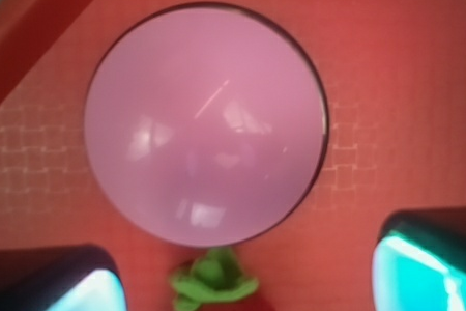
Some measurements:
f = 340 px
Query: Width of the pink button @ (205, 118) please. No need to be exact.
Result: 7 cm
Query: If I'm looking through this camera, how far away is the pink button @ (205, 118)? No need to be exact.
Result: I'd estimate 10 cm.
